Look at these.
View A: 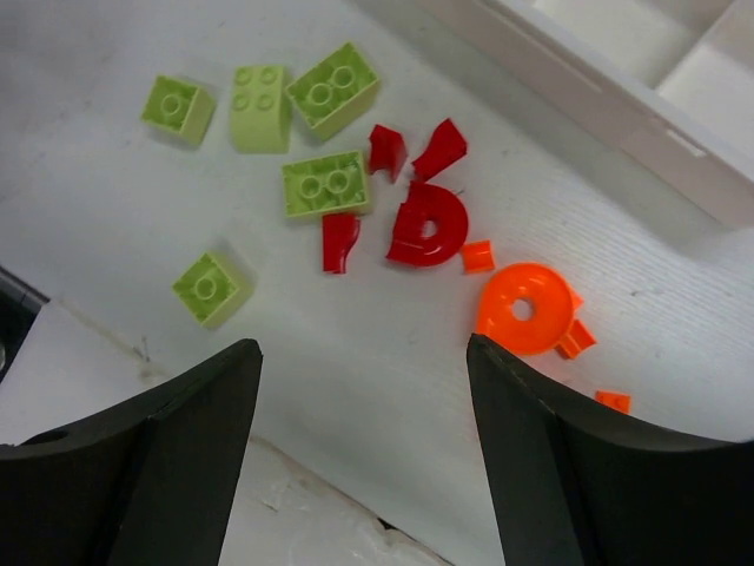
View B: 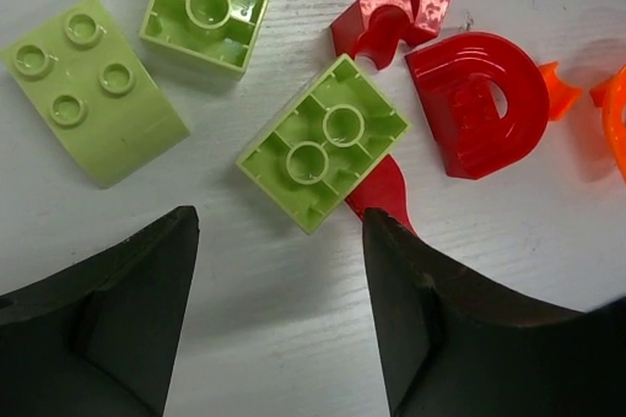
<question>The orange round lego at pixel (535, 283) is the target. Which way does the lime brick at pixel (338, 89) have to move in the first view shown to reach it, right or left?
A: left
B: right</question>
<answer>B</answer>
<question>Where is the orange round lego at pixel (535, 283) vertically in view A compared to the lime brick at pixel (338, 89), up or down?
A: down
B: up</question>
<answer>A</answer>
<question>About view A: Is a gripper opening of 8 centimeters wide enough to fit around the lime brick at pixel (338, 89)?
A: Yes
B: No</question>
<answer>A</answer>
